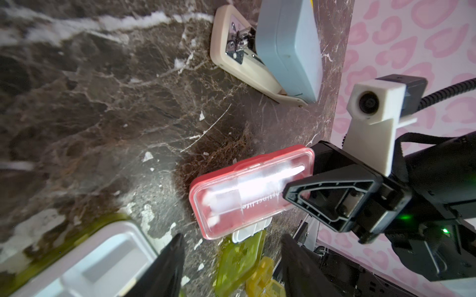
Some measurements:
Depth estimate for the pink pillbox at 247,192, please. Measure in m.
In camera coordinates, the pink pillbox at 247,192 has a depth of 0.148 meters.
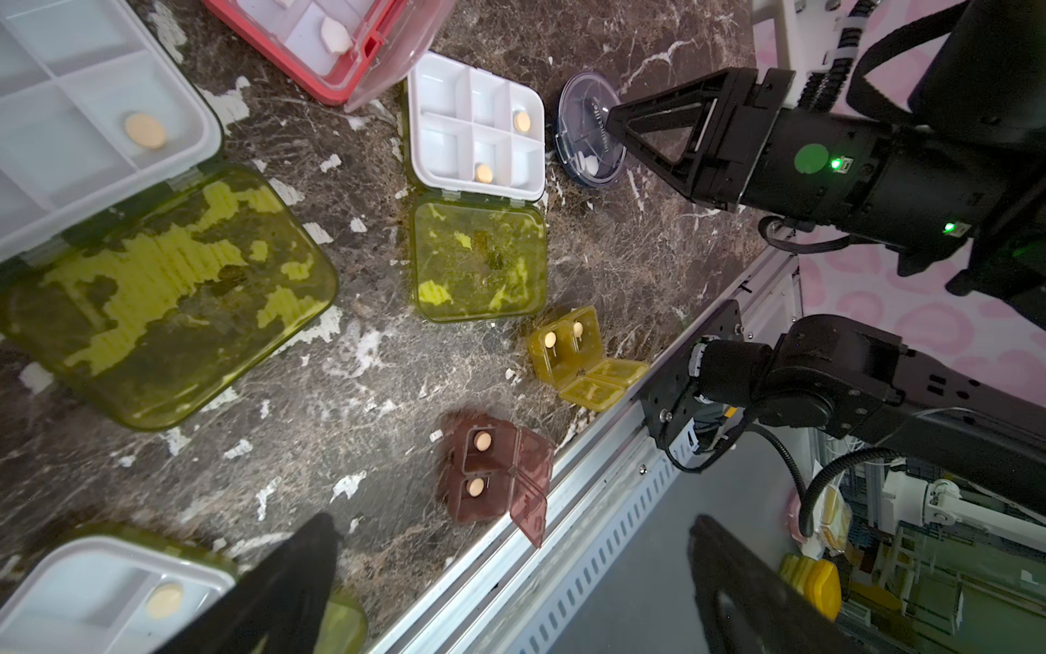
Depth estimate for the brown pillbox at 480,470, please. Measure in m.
In camera coordinates, the brown pillbox at 480,470 has a depth of 0.229 meters.
